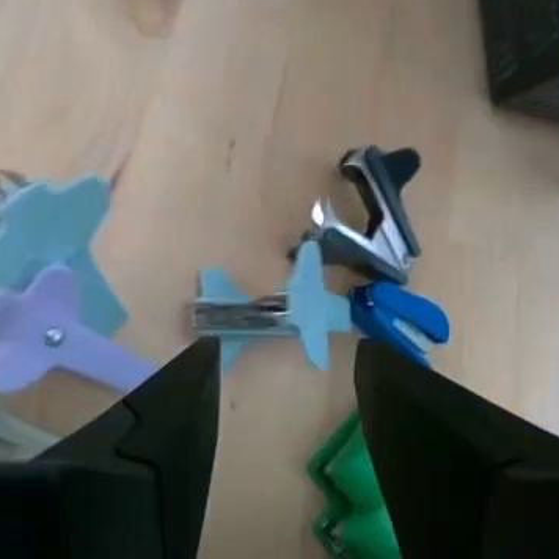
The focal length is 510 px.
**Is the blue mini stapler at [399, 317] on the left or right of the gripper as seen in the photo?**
Right

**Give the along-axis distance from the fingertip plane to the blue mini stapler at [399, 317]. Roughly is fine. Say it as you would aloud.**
Eight centimetres

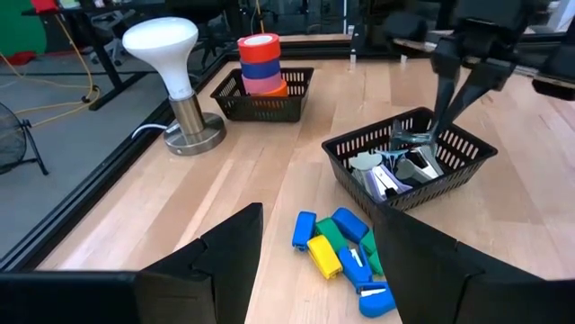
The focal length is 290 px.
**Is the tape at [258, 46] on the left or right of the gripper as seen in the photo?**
Left

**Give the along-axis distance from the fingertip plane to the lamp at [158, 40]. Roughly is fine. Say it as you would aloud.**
Twenty-nine centimetres

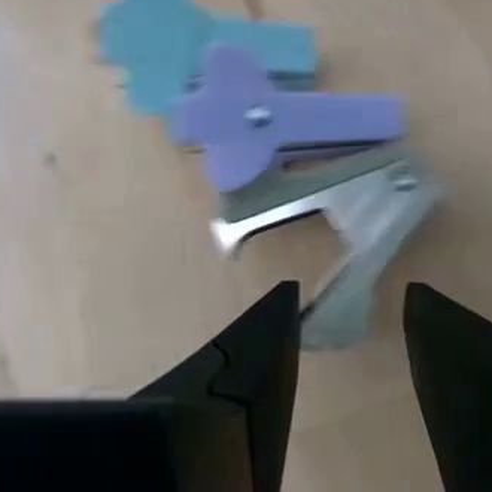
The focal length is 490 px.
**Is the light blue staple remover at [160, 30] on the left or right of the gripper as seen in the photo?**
Left

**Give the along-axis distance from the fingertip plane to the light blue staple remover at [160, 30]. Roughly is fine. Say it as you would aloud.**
Two centimetres

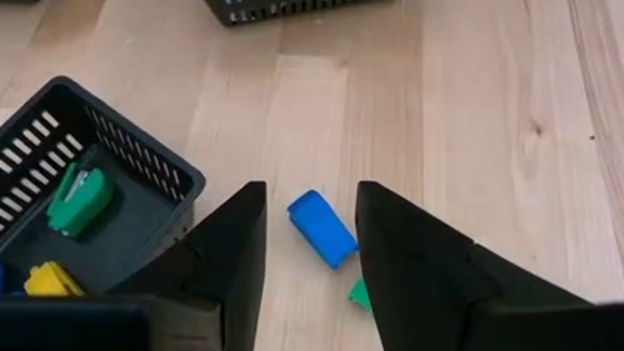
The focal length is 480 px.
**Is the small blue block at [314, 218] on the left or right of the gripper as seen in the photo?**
Right

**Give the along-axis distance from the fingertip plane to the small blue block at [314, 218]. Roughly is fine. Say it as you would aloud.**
Twelve centimetres

